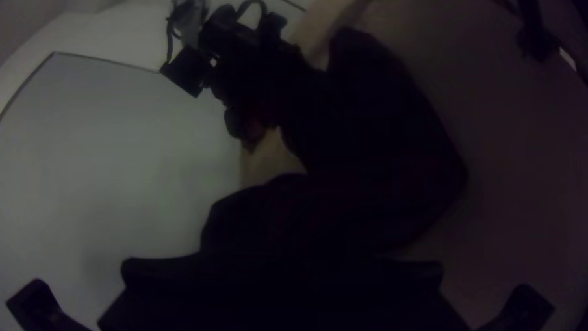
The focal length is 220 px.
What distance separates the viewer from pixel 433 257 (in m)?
0.187

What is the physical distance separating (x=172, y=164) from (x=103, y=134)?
31.8 centimetres

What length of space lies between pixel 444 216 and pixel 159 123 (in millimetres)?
962

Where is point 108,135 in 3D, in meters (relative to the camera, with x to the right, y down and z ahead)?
(-0.696, -0.119, 0.630)

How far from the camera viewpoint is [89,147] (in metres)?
0.554

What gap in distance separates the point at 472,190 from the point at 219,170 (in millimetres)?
831

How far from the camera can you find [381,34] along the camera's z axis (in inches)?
12.25

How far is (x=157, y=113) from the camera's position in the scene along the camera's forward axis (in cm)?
81.7

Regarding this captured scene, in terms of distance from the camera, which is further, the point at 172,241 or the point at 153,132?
the point at 153,132

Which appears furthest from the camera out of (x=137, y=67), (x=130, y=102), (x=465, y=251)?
(x=137, y=67)

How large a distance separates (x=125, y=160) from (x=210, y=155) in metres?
0.348

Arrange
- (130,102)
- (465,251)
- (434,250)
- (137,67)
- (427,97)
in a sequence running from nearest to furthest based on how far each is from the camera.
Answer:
(465,251), (434,250), (427,97), (130,102), (137,67)

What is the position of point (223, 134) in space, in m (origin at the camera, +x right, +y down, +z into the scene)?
(-0.316, -0.138, 0.966)

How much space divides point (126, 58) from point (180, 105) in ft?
1.607

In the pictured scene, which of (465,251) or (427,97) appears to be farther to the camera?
(427,97)

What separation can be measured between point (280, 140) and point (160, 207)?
458 mm

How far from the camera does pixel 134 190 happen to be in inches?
23.74

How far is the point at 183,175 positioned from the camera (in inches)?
29.41

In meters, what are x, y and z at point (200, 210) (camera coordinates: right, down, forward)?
(-0.321, 0.154, 0.715)

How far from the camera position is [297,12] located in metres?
1.178

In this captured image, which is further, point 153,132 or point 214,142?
point 214,142

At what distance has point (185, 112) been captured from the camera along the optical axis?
0.913 metres

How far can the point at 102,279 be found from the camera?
0.396m
